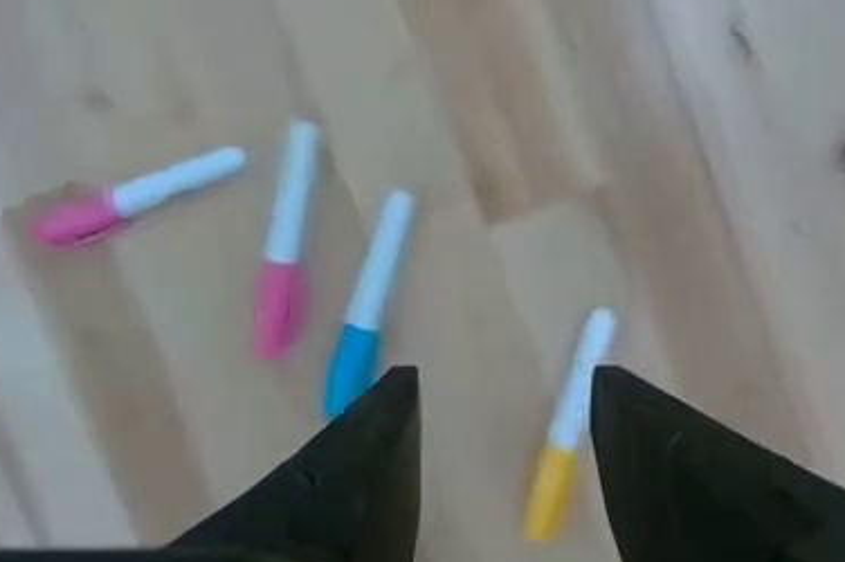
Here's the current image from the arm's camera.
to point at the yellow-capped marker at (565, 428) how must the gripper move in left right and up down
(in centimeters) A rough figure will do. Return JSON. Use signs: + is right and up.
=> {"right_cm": 4, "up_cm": -9}
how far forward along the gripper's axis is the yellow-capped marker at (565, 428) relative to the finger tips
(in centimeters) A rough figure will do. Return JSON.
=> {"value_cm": 13}
